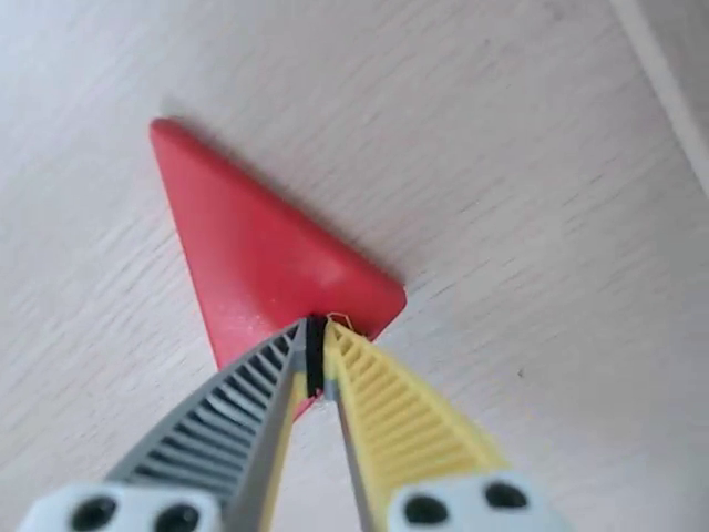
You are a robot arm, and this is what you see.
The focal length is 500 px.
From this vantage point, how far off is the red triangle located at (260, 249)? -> 119 millimetres
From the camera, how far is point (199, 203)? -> 114 millimetres
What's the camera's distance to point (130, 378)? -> 142 millimetres
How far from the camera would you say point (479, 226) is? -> 121 millimetres
